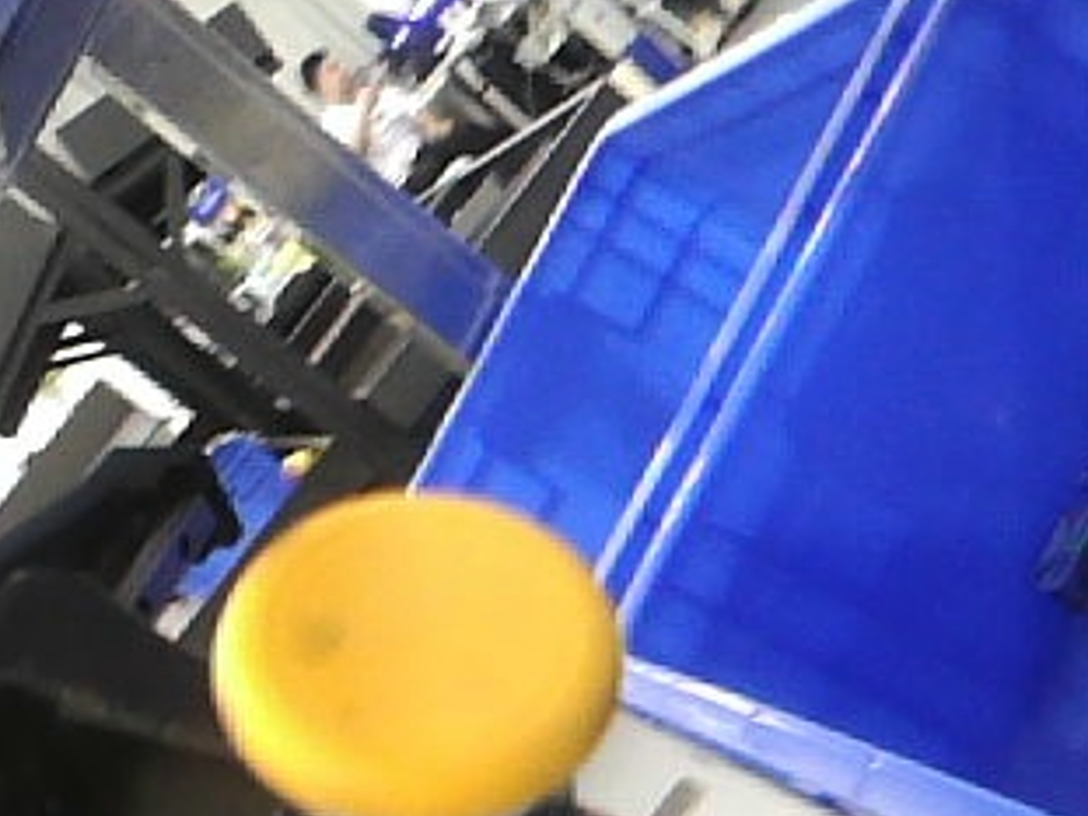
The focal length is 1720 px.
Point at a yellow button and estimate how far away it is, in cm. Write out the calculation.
Location: (418, 656)
Edges: (215, 661), (620, 661)
Size in pixels = 620 − 215 = 405 px
Real size ≈ 3.7 cm
Distance = focal length × real size ÷ size in pixels = 1720 × 3.7 ÷ 405 = 15.7 cm
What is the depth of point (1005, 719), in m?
0.644
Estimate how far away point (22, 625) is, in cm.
23.4
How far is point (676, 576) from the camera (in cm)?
60.9
